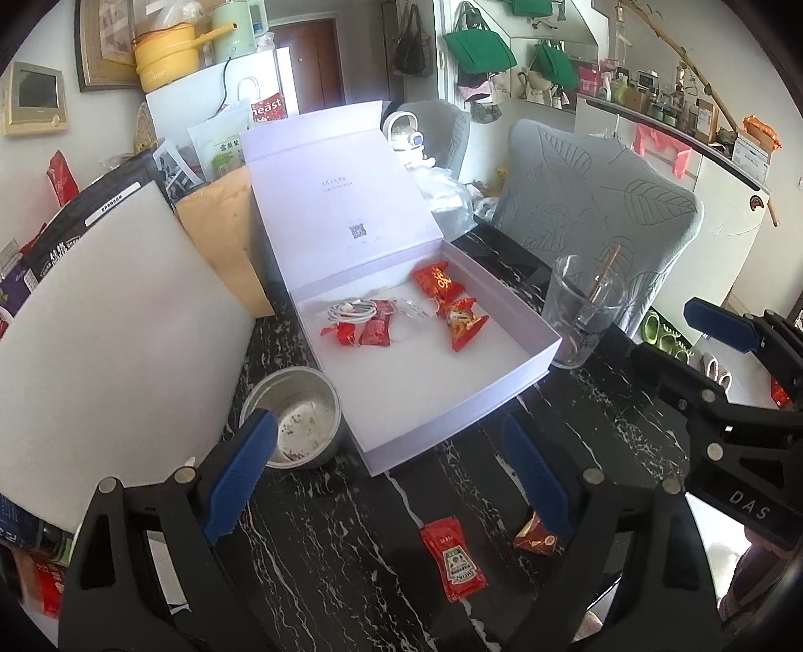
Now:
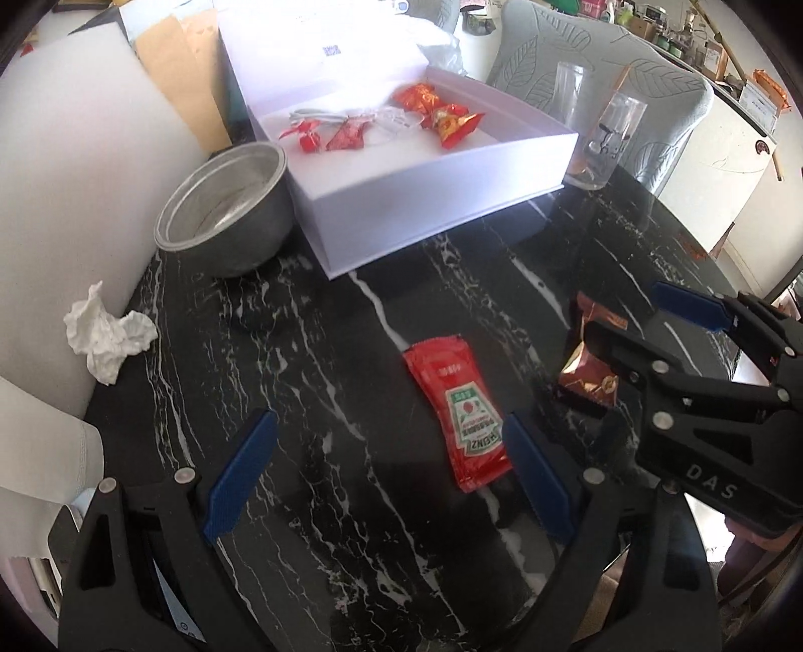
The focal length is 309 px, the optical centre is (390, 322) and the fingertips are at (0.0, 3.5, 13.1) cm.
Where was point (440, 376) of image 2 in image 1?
[440, 543]
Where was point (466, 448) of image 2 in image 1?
[453, 580]
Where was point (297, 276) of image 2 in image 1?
[349, 471]
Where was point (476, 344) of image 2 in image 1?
[464, 520]
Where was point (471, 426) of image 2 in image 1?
[456, 569]
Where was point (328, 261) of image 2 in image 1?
[370, 467]
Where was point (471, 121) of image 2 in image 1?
[476, 324]
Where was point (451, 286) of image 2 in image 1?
[452, 482]
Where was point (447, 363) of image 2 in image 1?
[445, 535]
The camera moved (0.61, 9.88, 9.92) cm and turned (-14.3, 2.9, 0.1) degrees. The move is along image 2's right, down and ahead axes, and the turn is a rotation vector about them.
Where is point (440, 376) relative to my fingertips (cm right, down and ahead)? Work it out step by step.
In image 1: (440, 543)
Lens distortion: too large to triangulate
Estimated depth ≈ 14.1 cm
Right of the camera = (x - centre x) × depth / focal length = (440 - 390) × 14.1 / 309 = 2.3 cm
Down from the camera = (y - centre y) × depth / focal length = (376 - 322) × 14.1 / 309 = 2.5 cm
From the fingertips = (right, down, depth) - fingertips = (2.3, 2.5, 14.1) - (0.0, 3.5, 13.1) = (2.3, -1.0, 1.0) cm
Would the fingertips close on that exact spot? maybe
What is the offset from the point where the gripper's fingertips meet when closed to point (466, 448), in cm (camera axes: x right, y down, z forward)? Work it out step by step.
In image 1: (453, 580)
Lens distortion: too large to triangulate
Estimated depth ≈ 12.3 cm
Right of the camera ≈ 3.3 cm
Down from the camera ≈ 5.5 cm
From the fingertips = (right, down, depth) - fingertips = (3.3, 5.5, 12.3) - (0.0, 3.5, 13.1) = (3.3, 2.0, -0.8) cm
Would the fingertips close on that exact spot? maybe
